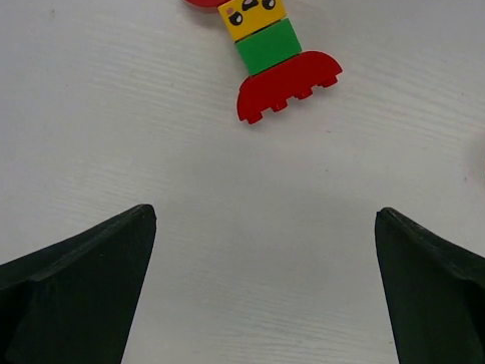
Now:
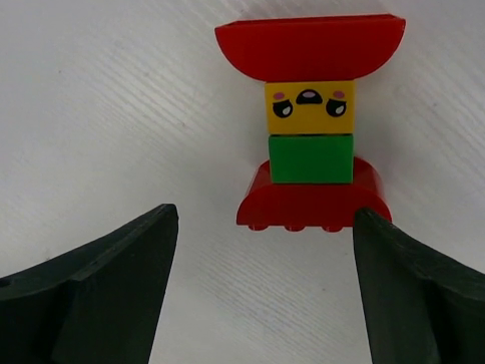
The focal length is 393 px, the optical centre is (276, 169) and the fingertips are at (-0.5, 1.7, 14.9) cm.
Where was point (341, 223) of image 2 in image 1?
[309, 85]
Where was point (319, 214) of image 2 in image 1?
[291, 85]
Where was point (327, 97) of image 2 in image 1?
out of view
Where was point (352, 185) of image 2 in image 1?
[303, 52]
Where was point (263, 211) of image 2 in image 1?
[253, 100]
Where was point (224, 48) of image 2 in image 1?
out of view
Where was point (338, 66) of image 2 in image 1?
out of view
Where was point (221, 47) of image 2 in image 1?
out of view
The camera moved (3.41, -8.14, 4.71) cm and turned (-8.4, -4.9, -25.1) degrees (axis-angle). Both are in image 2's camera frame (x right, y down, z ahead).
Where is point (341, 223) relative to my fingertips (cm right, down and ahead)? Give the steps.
Match in image 1: (309, 85)
Lens distortion: small
Without the rotation = (309, 85) rotated by (8.4, 4.9, 25.1) degrees = (392, 54)
Shift in y = 54 - 223 = -169 px
Pixels from centre = 54 - 169 = -115 px
Depth = (focal length * move down - pixels from centre * move ahead) / shift = (393 * (-8.14) - (-115) * 4.71) / (-169) = (-3199.02 - (-541.65)) / (-169) = -2657.37 / (-169) = 15.7 cm
Right of the camera = (x - centre x) * depth / focal length = (341 - 276) * 15.7 / 393 = 2.6 cm
Down from the camera = (y - centre y) * depth / focal length = (223 - 169) * 15.7 / 393 = 2.2 cm
From the fingertips = (right, down, depth) - fingertips = (2.6, 2.2, 15.7) - (-0.5, 1.7, 14.9) = (3.1, 0.5, 0.8) cm
Would closing now pinch that exact spot? maybe
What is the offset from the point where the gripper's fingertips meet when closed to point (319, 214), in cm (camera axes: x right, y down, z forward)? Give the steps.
Match in image 1: (291, 85)
Lens distortion: small
Without the rotation = (291, 85) rotated by (8.4, 4.9, 25.1) degrees = (374, 46)
Shift in y = 46 - 214 = -168 px
Pixels from centre = 46 - 169 = -123 px
Depth = (focal length * move down - pixels from centre * move ahead) / shift = (393 * (-8.14) - (-123) * 4.71) / (-168) = (-3199.02 - (-579.33)) / (-168) = -2619.69 / (-168) = 15.6 cm
Right of the camera = (x - centre x) * depth / focal length = (319 - 276) * 15.6 / 393 = 1.7 cm
Down from the camera = (y - centre y) * depth / focal length = (214 - 169) * 15.6 / 393 = 1.8 cm
From the fingertips = (right, down, depth) - fingertips = (1.7, 1.8, 15.6) - (-0.5, 1.7, 14.9) = (2.2, 0.1, 0.7) cm
Would closing now pinch that exact spot? maybe
